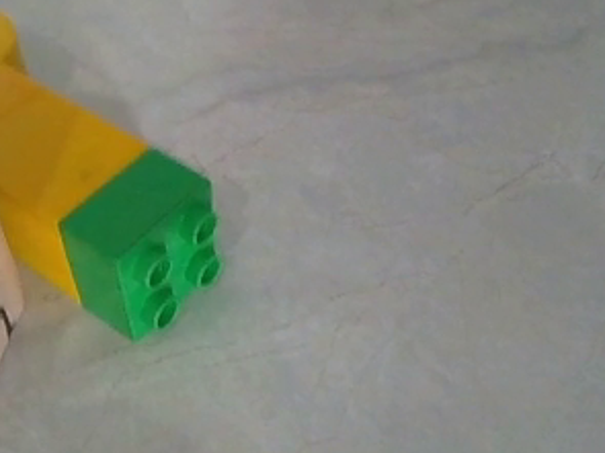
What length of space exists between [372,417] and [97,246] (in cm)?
7.2

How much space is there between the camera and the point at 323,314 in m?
0.201

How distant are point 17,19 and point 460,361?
7.70 inches

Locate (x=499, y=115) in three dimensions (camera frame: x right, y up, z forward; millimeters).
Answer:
(58, 33, 252)

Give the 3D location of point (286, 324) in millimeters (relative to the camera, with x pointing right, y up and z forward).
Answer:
(-4, -24, 198)

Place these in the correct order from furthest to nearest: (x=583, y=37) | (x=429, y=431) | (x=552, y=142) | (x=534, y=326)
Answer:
1. (x=583, y=37)
2. (x=552, y=142)
3. (x=534, y=326)
4. (x=429, y=431)

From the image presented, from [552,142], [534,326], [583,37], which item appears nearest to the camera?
[534,326]

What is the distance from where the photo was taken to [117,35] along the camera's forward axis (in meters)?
0.276

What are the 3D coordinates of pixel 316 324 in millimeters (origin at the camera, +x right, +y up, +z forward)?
(3, -24, 199)

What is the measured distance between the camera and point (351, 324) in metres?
0.199

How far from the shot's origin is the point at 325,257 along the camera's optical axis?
213 millimetres

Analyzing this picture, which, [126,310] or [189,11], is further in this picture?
[189,11]

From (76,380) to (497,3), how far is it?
0.644ft

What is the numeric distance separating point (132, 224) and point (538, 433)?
10.1 centimetres

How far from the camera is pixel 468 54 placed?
272 millimetres

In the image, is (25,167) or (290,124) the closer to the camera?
(25,167)

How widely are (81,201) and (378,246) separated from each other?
79mm

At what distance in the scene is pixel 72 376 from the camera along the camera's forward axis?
0.186 metres

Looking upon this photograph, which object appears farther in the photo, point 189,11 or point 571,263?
point 189,11

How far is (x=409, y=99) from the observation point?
257mm

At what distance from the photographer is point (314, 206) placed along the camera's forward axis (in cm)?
22.5

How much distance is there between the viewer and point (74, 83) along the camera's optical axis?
259 mm

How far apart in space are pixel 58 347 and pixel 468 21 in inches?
7.02
